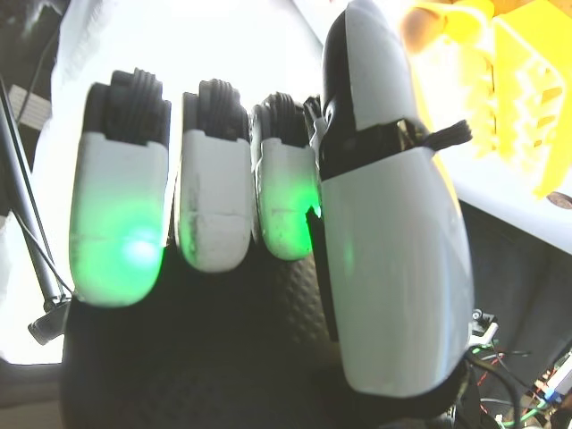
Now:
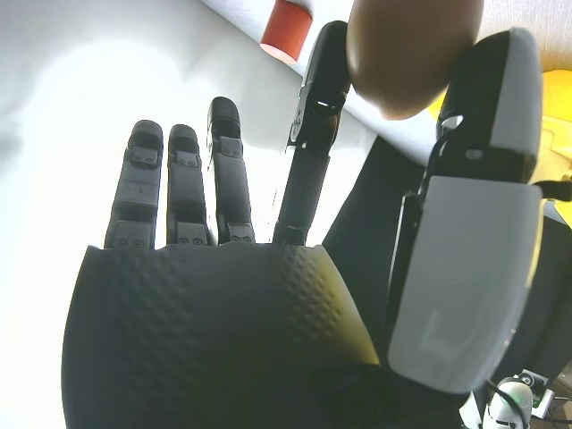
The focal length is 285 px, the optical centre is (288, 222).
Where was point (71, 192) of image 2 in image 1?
[154, 73]
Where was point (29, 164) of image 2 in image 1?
[134, 42]
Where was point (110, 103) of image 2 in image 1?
[199, 23]
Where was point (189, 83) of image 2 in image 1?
[255, 30]
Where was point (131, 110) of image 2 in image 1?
[211, 33]
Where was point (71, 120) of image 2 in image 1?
[170, 24]
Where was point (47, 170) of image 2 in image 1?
[144, 51]
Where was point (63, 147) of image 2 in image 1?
[160, 40]
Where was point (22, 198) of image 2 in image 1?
[121, 63]
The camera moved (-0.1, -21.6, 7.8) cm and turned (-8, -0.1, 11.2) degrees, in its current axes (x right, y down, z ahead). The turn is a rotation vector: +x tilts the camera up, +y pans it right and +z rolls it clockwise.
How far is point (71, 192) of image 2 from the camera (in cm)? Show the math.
In image 1: (154, 73)
Lens distortion: too large to triangulate
Depth ≈ 33.2 cm
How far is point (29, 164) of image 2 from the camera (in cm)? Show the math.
In image 1: (134, 42)
Lens distortion: too large to triangulate
Depth ≈ 30.3 cm
